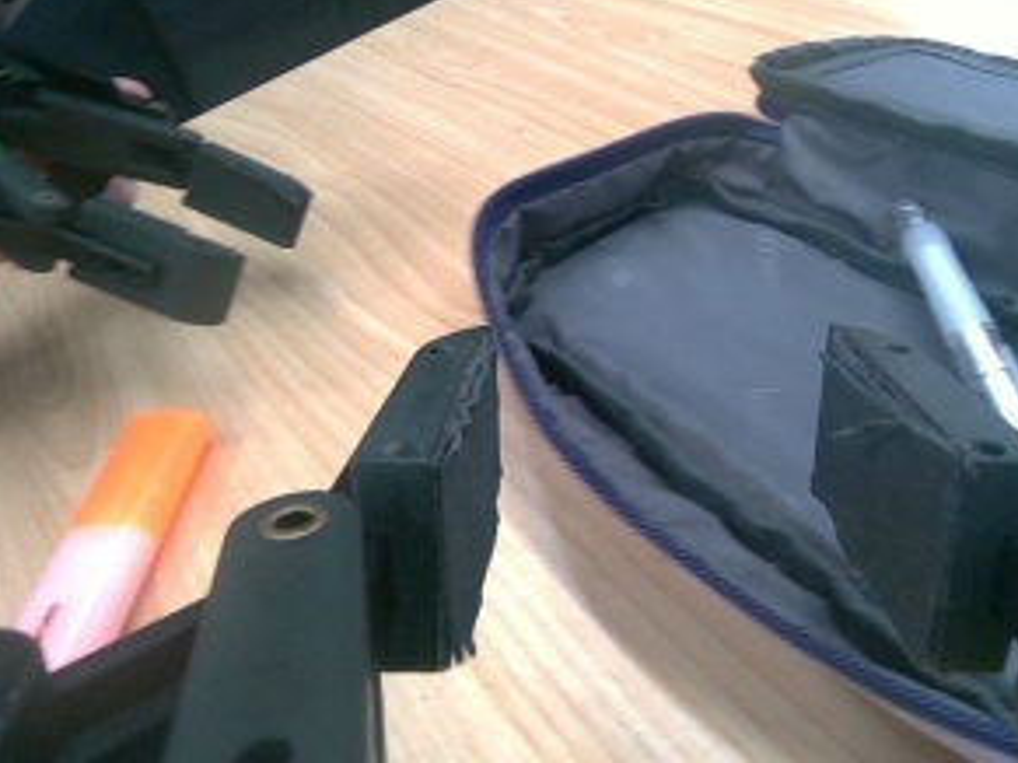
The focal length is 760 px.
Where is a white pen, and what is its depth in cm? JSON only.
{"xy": [981, 355], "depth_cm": 18.1}
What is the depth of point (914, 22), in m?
0.343
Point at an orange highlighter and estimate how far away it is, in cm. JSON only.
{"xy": [82, 603], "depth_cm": 18.6}
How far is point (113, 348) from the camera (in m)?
0.283
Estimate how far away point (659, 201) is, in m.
0.263
